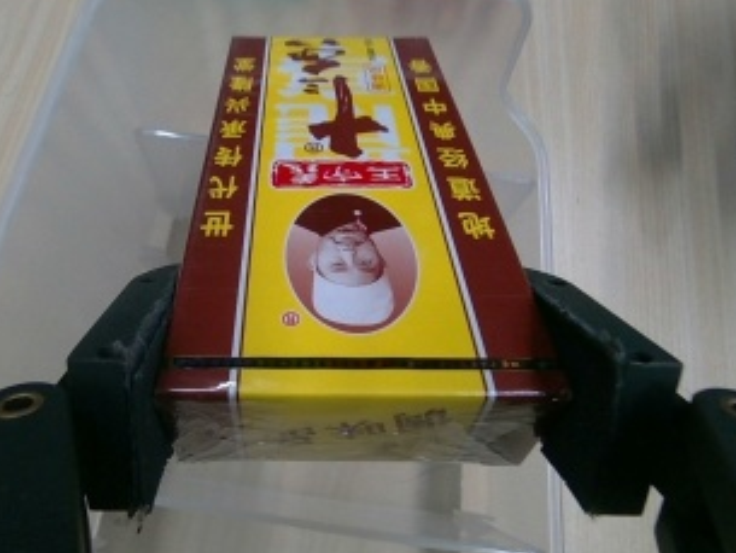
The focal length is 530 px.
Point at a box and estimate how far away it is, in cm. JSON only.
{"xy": [358, 339], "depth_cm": 7.9}
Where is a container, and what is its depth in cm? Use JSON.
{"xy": [90, 228], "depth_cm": 15.7}
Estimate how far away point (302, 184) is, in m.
0.101
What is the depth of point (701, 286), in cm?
21.6
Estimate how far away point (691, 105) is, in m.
0.248
